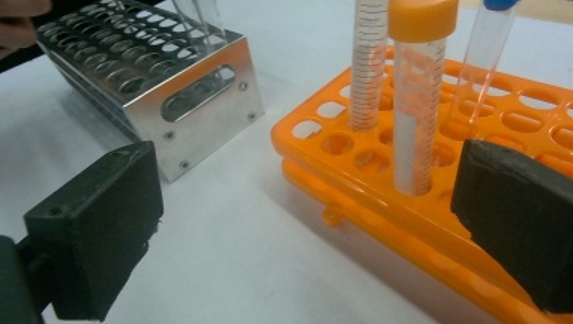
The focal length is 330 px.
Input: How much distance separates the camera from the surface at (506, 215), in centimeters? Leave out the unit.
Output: 7.6
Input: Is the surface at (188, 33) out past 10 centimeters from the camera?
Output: Yes.
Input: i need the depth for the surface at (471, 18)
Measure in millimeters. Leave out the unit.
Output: 342
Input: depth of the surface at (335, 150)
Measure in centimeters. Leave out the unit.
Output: 18.5
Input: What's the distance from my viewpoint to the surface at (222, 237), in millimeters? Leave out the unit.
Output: 208
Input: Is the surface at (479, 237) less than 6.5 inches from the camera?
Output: Yes.
